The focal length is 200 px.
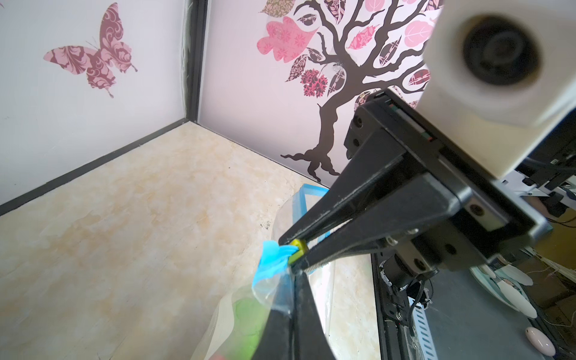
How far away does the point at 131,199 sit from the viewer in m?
0.431

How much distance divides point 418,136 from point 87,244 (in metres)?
0.501

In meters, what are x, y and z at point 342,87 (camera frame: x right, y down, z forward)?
(0.159, -0.242, 0.622)

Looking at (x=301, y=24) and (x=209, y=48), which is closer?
(x=301, y=24)

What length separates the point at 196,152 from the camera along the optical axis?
0.616 m

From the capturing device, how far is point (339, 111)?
2.158 feet

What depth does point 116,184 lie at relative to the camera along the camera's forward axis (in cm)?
44.5

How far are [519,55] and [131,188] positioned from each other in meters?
0.582

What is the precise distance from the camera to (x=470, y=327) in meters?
0.488

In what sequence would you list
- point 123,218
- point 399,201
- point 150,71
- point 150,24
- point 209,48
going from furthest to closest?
point 209,48 > point 150,71 > point 150,24 > point 123,218 > point 399,201

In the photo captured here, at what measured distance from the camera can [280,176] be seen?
0.675 m

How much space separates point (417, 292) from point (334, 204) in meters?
0.542

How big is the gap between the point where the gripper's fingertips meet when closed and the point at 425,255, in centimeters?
8.9

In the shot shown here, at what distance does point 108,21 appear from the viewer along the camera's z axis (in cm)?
42.6

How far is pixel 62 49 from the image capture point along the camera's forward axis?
14.78 inches

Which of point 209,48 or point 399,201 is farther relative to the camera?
point 209,48

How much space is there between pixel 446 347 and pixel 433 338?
1.24 inches

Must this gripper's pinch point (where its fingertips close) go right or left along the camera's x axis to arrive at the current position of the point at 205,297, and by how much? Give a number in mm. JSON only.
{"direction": "left", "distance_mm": 147}

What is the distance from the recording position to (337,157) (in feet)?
2.409

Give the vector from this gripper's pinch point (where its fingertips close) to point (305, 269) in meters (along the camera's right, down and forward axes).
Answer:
(0.008, -0.007, 0.002)

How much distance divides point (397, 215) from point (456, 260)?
55mm

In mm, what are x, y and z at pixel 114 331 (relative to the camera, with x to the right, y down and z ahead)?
(-247, 210, 281)

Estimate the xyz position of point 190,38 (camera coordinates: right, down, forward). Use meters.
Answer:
(-0.325, -0.398, 0.646)

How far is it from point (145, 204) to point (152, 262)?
0.132m

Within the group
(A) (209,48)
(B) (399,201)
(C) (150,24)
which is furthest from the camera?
(A) (209,48)

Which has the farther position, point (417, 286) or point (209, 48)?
point (209, 48)

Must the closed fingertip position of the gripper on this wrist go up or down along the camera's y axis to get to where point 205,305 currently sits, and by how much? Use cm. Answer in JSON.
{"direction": "down", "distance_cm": 16.2}
